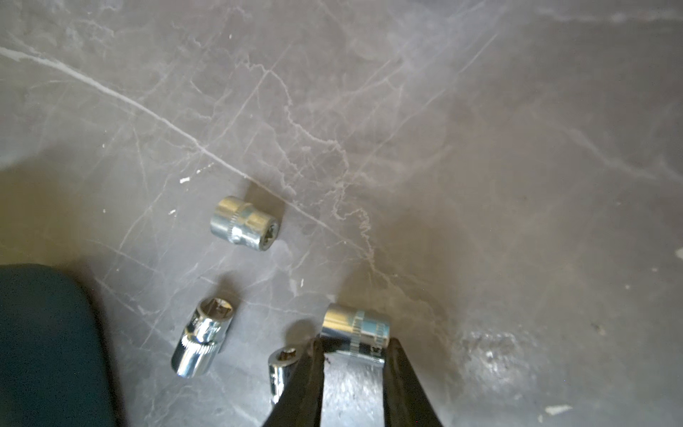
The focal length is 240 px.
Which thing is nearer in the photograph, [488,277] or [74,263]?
[488,277]

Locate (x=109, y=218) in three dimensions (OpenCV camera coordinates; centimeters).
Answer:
(-13.4, 0.2, 13.7)

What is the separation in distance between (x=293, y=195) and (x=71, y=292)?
0.454ft

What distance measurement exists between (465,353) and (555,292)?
0.040 metres

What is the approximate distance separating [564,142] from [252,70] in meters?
0.135

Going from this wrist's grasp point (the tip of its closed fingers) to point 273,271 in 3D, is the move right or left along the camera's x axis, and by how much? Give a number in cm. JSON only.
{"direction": "left", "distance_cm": 3.4}

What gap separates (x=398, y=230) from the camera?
102 mm

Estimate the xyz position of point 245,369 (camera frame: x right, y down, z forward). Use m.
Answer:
(-0.049, 0.072, 0.119)

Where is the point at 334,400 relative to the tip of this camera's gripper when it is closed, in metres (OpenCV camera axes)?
(-0.005, 0.028, 0.013)

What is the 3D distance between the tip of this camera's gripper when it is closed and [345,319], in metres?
0.013

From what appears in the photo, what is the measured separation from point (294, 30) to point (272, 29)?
0.44 inches

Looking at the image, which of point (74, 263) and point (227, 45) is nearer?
point (227, 45)

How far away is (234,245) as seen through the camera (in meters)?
0.119

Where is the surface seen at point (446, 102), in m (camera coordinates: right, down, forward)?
(0.041, -0.042, 0.097)

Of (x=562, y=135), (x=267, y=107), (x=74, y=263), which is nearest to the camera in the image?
(x=562, y=135)

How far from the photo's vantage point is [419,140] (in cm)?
10.0

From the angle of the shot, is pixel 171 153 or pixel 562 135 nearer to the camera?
pixel 562 135

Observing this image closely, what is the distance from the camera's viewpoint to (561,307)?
0.089m

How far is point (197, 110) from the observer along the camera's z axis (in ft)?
0.405

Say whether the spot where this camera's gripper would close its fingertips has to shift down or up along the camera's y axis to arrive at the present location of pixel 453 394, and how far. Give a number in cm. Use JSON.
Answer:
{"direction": "down", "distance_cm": 1.8}

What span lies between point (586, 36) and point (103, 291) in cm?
25.3

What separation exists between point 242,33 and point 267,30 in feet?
0.045

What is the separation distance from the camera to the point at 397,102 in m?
0.102

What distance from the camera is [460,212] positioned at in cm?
9.7

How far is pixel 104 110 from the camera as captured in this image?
0.451 feet

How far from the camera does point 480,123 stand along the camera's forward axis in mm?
95

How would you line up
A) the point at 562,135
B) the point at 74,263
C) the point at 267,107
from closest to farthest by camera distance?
the point at 562,135
the point at 267,107
the point at 74,263
